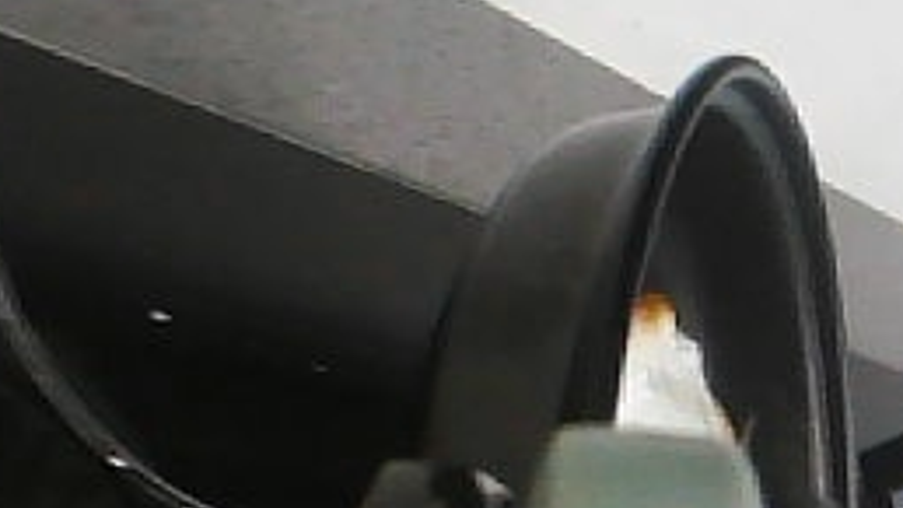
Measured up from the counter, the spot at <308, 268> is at 0.0 inches.
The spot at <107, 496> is 1.7 inches above the counter.
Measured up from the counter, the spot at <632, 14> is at 1.1 inches.
